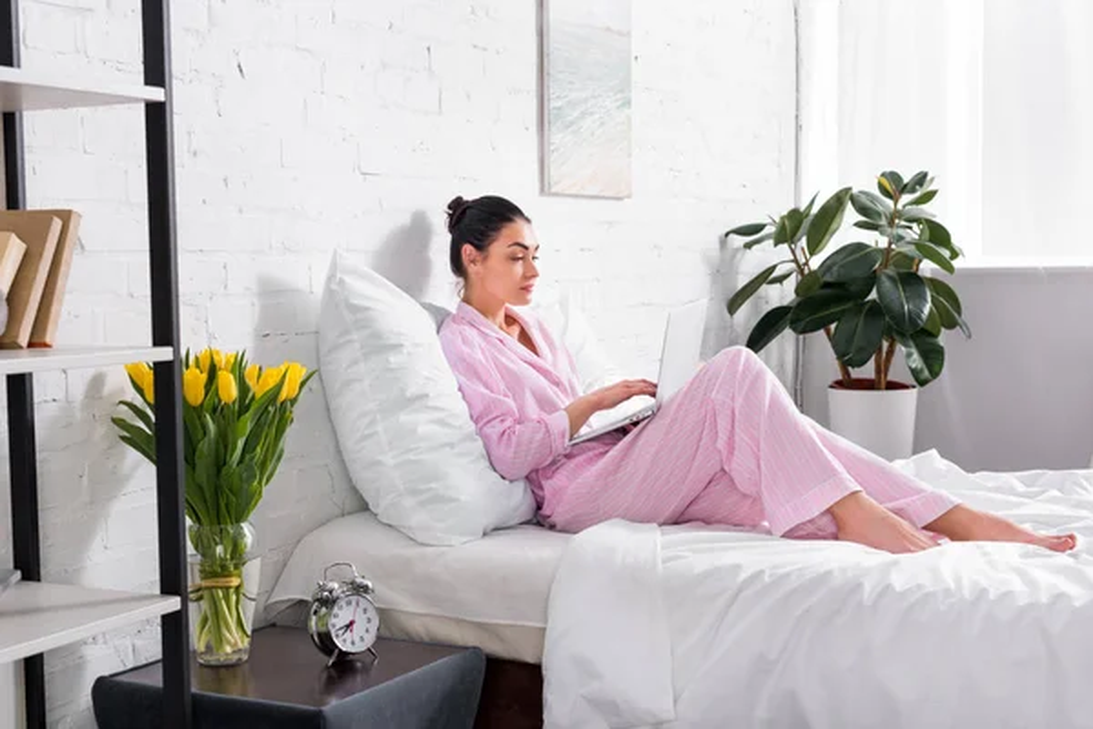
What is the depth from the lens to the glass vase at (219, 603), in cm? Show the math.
Edge pixels: (224, 528), (227, 665)
Actual size across the line of sight ≈ 22.6 cm
Size in the image = √((227 − 224)² + (665 − 528)²) = 137 px
Focal length ≈ 1450 px
Distance = focal length × actual size / size in the image = 1450 × 22.6 / 137 = 239.2 cm
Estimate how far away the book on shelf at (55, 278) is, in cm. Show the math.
Edge pixels: (61, 209), (50, 347)
Actual size across the line of sight ≈ 18.6 cm
Size in the image = √((61 − 50)² + (347 − 209)²) = 138 px
Distance = focal length × actual size / size in the image = 1450 × 18.6 / 138 = 195.4 cm
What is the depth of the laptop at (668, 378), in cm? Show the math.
Edge pixels: (700, 299), (591, 440)
Actual size across the line of sight ≈ 35.6 cm
Size in the image = √((700 − 591)² + (440 − 299)²) = 178 px
Distance = focal length × actual size / size in the image = 1450 × 35.6 / 178 = 290.0 cm
